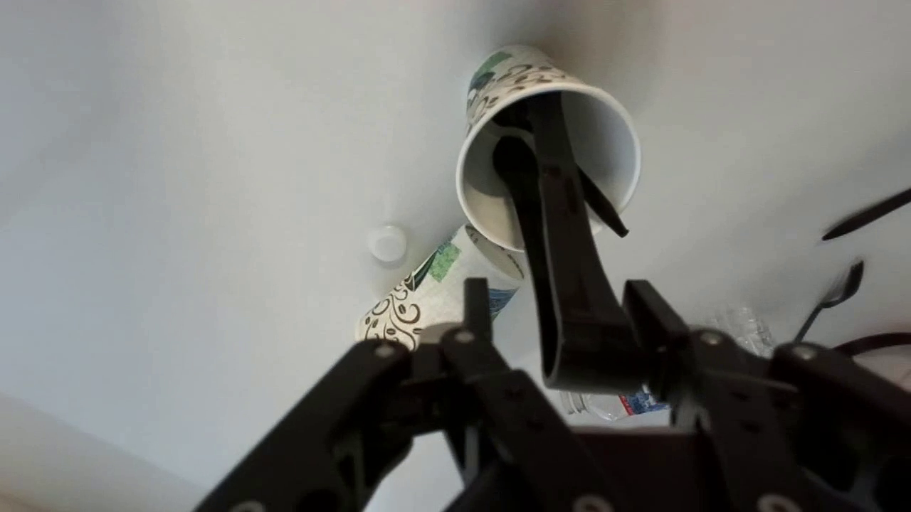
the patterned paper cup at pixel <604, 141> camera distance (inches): 10.1
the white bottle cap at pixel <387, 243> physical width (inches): 1.2
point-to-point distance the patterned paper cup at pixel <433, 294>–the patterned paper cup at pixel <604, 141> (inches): 6.3
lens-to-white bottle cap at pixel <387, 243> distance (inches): 15.7
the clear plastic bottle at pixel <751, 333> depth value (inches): 17.7
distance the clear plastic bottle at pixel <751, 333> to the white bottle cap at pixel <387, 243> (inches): 12.6
